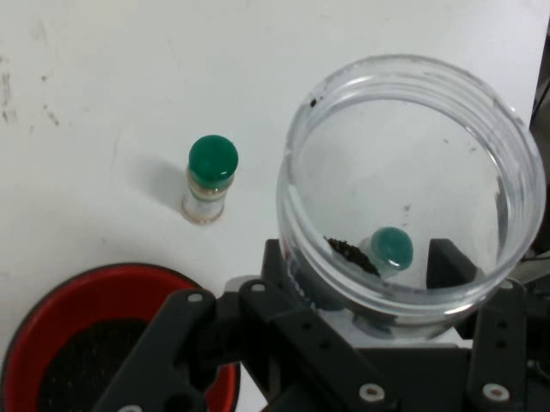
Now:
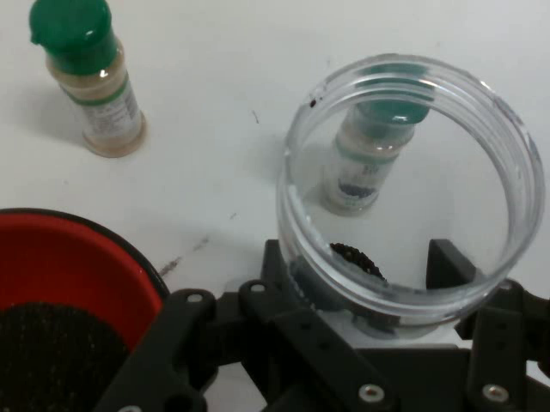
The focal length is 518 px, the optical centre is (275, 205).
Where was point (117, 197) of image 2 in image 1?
[195, 254]
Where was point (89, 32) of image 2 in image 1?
[223, 172]
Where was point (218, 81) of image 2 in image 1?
[276, 183]
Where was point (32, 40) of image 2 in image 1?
[188, 168]
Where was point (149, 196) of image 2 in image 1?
[216, 258]
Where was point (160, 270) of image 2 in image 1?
hidden
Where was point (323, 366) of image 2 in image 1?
on the gripper
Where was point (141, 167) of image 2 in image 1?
[214, 235]
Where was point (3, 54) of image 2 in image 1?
[133, 129]
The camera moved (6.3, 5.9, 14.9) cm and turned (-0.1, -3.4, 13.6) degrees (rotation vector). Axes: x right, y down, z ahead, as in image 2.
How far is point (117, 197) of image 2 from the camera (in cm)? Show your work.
Match in image 1: (195, 254)
Lens distortion: small
Without the rotation = (195, 254) rotated by (0.1, 3.4, -13.6) degrees = (239, 266)
Disparity in x = 239 − 117 = 122 px
Pixels from centre = 239 − 275 = -36 px
Depth = (focal length × move right − pixels from centre × move ahead) ÷ disparity = (518 × 6.3 − (-36) × 14.9) ÷ 122 = (3263.4 − (-536.4)) ÷ 122 = 3799.8 ÷ 122 = 31.1 cm
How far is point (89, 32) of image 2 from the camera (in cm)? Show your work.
Match in image 1: (223, 172)
Lens distortion: small
Without the rotation = (223, 172) rotated by (0.1, 3.4, -13.6) degrees = (247, 181)
Disparity in x = 247 − 89 = 158 px
Pixels from centre = 247 − 275 = -28 px
Depth = (focal length × move right − pixels from centre × move ahead) ÷ disparity = (518 × 6.3 − (-28) × 14.9) ÷ 158 = (3263.4 − (-417.2)) ÷ 158 = 3680.6 ÷ 158 = 23.3 cm
